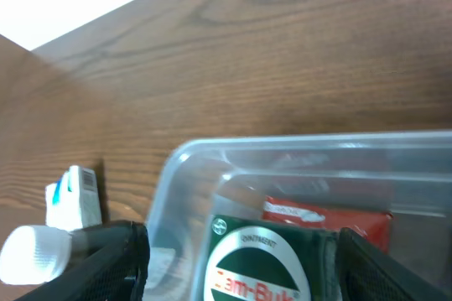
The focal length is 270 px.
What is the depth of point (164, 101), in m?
0.307
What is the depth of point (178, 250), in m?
0.122
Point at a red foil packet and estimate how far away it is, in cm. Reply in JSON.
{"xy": [288, 212], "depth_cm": 15.1}
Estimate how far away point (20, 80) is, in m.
0.589
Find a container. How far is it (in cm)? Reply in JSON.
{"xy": [432, 176], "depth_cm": 11.0}
